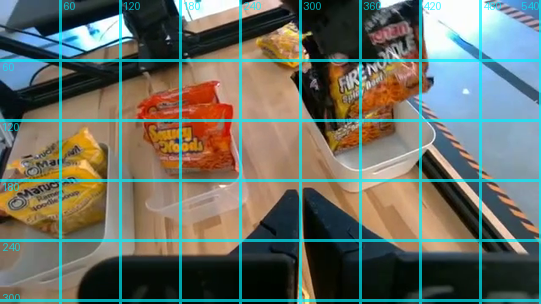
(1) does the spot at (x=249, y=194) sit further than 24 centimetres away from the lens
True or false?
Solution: true
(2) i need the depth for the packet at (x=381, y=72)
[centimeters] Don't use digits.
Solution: thirty-two centimetres
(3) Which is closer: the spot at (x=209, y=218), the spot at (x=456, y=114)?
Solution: the spot at (x=209, y=218)
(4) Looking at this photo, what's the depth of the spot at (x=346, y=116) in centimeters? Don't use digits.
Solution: thirty-four centimetres
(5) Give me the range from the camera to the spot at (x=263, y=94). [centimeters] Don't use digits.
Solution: fifty-eight centimetres
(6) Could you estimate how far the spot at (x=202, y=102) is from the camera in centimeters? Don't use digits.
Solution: forty-four centimetres
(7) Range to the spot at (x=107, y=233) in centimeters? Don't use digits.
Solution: thirty-five centimetres
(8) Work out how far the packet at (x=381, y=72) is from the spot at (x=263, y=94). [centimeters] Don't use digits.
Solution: thirty centimetres
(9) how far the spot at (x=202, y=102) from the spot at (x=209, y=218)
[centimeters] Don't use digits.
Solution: nineteen centimetres
